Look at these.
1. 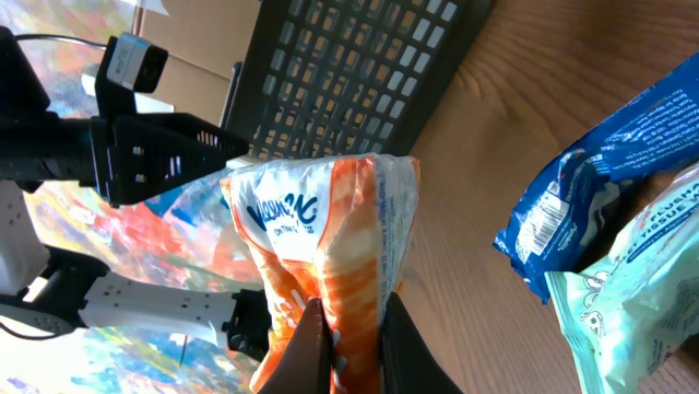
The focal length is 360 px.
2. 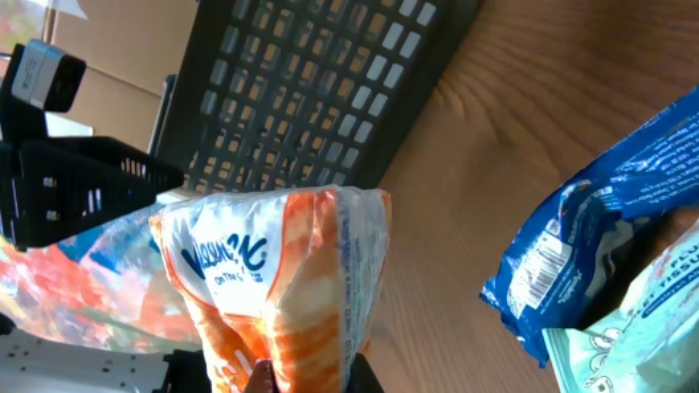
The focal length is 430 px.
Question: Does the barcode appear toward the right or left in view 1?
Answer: right

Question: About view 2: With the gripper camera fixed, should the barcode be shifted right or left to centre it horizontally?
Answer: left

